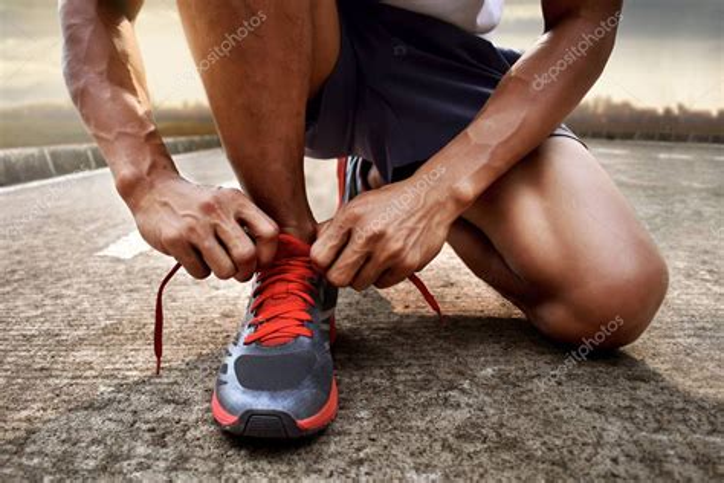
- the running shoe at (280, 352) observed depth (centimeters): 88.2
